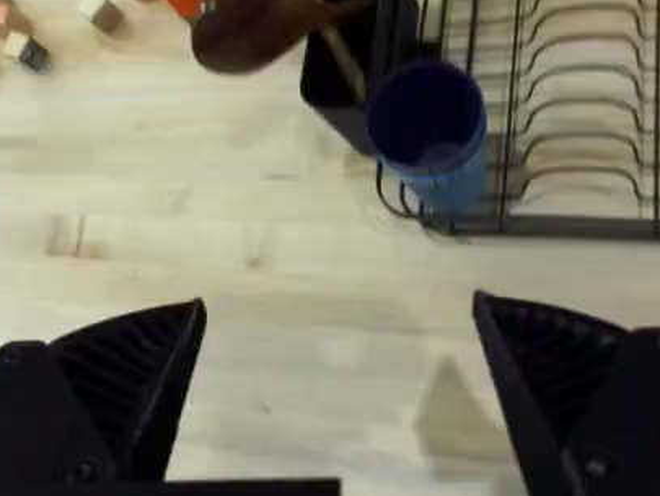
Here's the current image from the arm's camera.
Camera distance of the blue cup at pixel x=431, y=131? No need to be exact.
Approximately 45 cm

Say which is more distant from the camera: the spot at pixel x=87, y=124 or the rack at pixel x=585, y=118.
The spot at pixel x=87, y=124

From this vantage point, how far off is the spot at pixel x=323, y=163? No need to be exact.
Approximately 55 cm

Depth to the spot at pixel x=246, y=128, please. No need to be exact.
Approximately 59 cm

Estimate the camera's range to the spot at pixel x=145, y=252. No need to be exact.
Approximately 58 cm

